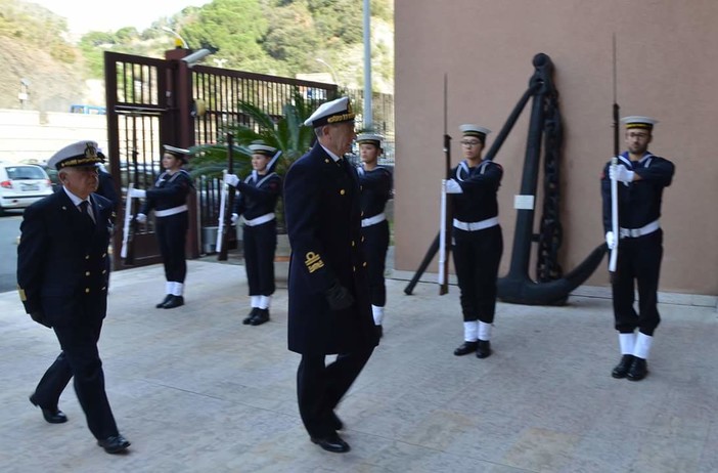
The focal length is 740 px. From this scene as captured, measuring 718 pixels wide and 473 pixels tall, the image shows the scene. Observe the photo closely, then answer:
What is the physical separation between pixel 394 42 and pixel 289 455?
6.26 meters

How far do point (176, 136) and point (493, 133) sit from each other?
5.10 meters

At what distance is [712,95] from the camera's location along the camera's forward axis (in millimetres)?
7398

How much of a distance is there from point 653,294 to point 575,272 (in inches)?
82.9

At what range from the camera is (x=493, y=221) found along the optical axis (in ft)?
19.5

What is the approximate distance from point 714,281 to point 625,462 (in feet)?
14.1

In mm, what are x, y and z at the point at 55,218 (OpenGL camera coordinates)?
(-1649, 97, -4039)

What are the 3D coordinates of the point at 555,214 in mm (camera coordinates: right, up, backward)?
(2145, 240, -8094)

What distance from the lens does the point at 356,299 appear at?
4.11 m

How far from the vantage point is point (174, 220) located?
314 inches

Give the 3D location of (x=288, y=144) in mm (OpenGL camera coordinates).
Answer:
(-895, 1170, -9492)

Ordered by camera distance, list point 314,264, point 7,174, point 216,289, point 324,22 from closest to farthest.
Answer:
1. point 314,264
2. point 216,289
3. point 7,174
4. point 324,22

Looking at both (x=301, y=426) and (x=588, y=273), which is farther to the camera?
(x=588, y=273)

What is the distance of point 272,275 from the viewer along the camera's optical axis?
7.35 m

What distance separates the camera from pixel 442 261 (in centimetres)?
593

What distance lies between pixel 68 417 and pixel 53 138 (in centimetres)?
3674

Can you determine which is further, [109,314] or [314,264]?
[109,314]

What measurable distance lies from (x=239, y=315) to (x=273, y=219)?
1092mm

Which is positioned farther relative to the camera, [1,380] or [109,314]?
[109,314]

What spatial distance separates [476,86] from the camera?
8.65 m

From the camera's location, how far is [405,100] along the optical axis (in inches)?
359

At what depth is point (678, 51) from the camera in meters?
7.51

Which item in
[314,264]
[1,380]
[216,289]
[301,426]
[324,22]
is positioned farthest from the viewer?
[324,22]
